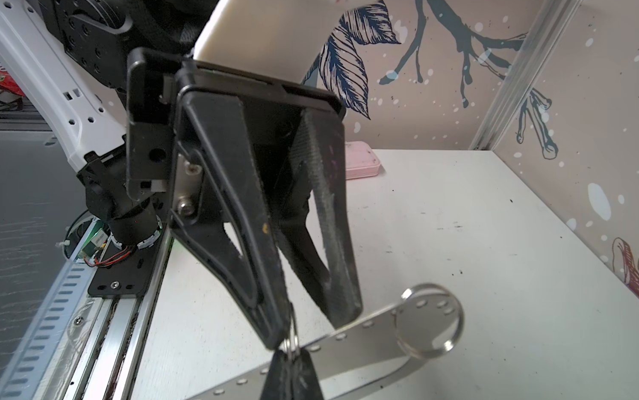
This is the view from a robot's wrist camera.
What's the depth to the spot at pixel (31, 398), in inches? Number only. 10.6
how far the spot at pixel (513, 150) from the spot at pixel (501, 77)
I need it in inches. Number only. 6.5
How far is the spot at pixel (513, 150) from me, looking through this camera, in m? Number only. 0.741
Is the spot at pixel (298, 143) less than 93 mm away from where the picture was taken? No.
